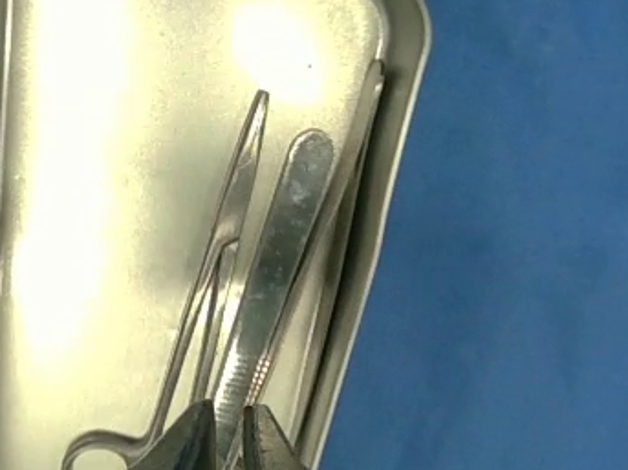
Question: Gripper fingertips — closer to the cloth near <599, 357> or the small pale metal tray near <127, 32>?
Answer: The small pale metal tray.

